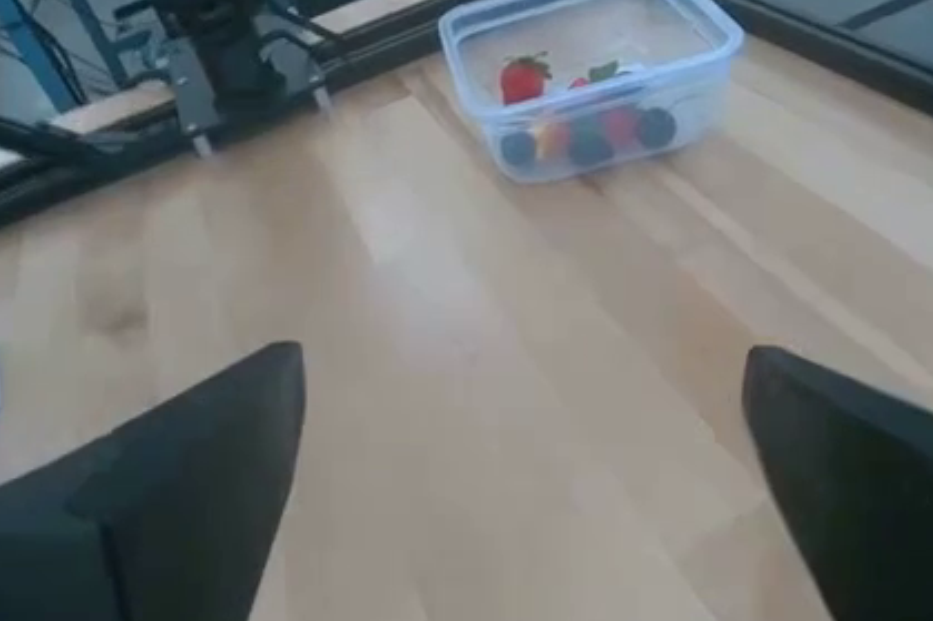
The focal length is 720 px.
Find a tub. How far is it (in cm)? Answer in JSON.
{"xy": [595, 61], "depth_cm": 54.4}
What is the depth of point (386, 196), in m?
0.50
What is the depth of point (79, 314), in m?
0.48
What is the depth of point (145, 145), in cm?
60.4
